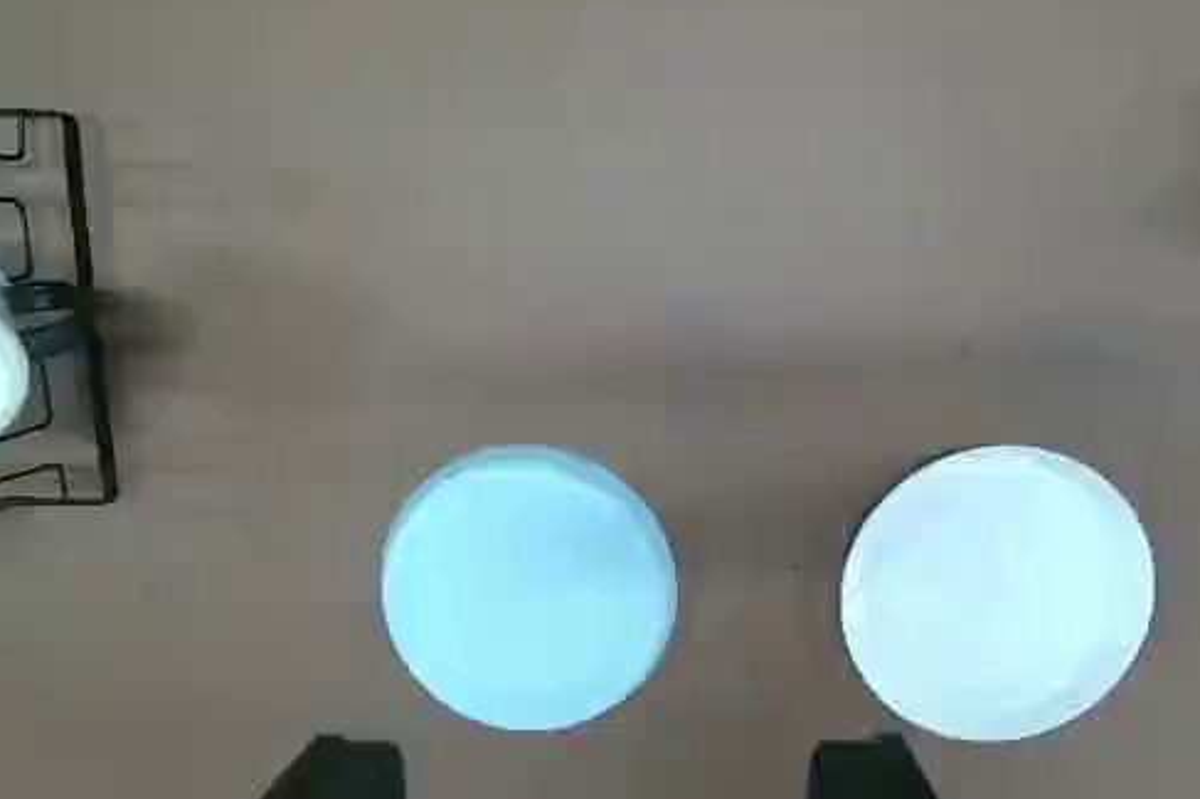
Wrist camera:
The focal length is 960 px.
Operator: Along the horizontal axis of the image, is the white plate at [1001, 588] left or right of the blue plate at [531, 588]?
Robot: right
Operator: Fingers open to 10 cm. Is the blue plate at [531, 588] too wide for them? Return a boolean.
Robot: true
